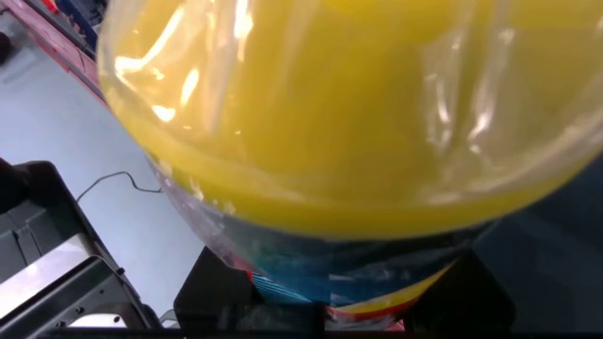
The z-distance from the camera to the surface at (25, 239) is 483 mm.
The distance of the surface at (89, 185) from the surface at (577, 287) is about 1851 mm.
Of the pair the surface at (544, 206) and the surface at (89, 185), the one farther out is the surface at (89, 185).
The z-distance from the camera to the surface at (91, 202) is 1559 mm.
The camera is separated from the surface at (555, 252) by 236 mm.
